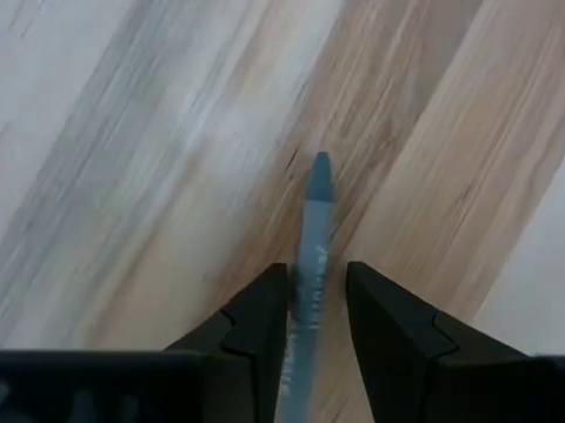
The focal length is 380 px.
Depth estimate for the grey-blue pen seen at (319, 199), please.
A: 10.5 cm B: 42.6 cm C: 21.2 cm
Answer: A
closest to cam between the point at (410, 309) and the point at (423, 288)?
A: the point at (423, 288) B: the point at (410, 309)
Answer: B
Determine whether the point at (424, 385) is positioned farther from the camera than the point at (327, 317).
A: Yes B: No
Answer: B
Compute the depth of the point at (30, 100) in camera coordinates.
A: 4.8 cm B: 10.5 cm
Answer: B
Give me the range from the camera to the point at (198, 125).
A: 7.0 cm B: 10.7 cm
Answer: B
